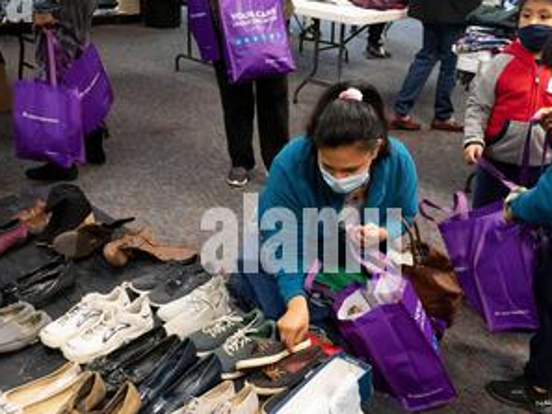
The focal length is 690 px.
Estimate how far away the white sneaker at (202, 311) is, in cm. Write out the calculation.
Edges: (164, 328), (228, 292)
Actual span across the view ~ 21.7 cm
Span in pixels = sqrt((228 - 164)**2 + (328 - 292)**2) = 73 px
Depth = focal length * actual span / span in pixels = 690 * 21.7 / 73 = 205.1 cm
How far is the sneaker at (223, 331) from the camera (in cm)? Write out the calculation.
Edges: (194, 348), (257, 310)
Actual span across the view ~ 20.6 cm
Span in pixels = sqrt((257 - 194)**2 + (348 - 310)**2) = 74 px
Depth = focal length * actual span / span in pixels = 690 * 20.6 / 74 = 192.1 cm
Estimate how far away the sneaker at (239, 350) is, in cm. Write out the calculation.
Edges: (273, 322), (222, 377)
Actual span across the view ~ 19.7 cm
Span in pixels = sqrt((273 - 222)**2 + (377 - 322)**2) = 75 px
Depth = focal length * actual span / span in pixels = 690 * 19.7 / 75 = 181.2 cm
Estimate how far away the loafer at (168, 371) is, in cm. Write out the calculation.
Edges: (193, 344), (141, 399)
Actual span across the view ~ 19.1 cm
Span in pixels = sqrt((193 - 141)**2 + (399 - 344)**2) = 76 px
Depth = focal length * actual span / span in pixels = 690 * 19.1 / 76 = 173.4 cm
